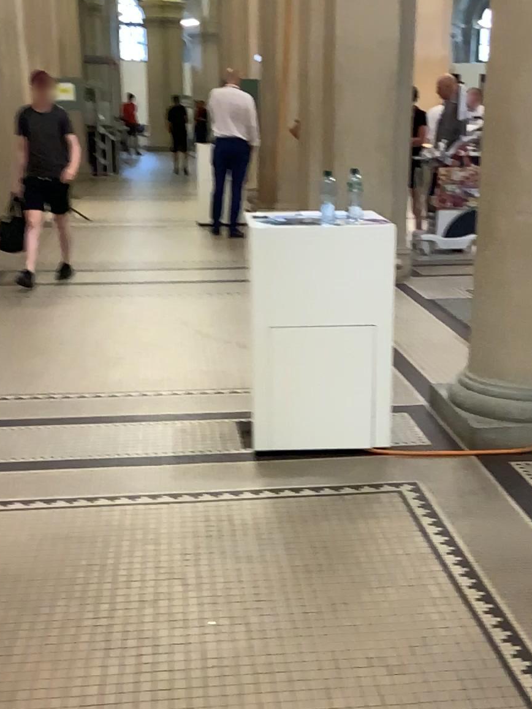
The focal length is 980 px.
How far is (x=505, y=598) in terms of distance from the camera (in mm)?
2968

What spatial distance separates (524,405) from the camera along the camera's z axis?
170 inches

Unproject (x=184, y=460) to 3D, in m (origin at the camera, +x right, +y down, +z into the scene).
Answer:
(-0.34, 0.44, 4.08)

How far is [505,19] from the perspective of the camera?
13.1 feet

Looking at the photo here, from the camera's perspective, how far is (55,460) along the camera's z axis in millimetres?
4069

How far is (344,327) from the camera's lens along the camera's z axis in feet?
13.4

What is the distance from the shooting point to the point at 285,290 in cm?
405

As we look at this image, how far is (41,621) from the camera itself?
2831 millimetres

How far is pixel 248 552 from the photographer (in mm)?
3287

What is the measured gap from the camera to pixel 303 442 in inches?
164

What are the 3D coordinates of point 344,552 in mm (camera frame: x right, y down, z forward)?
(265, 665, 3286)

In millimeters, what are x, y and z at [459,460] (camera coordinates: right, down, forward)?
(820, 449, 4141)
